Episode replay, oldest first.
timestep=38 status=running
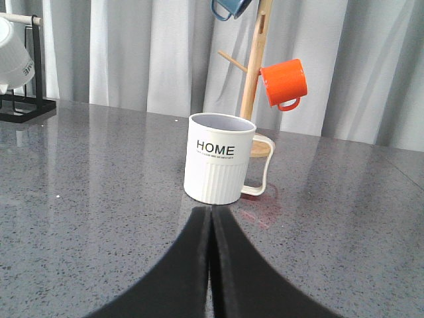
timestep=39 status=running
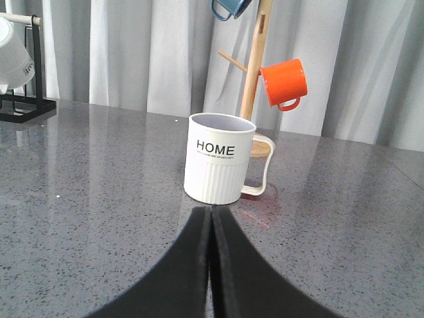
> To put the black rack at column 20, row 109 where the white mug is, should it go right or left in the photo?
right
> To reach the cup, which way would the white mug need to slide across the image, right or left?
right
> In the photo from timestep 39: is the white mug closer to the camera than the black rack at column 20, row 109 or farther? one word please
closer
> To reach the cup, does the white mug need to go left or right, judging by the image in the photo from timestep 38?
right
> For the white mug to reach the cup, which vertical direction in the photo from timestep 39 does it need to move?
up
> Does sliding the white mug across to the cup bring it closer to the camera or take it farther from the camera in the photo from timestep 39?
farther
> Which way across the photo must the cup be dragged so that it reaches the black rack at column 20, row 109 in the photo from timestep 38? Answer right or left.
left
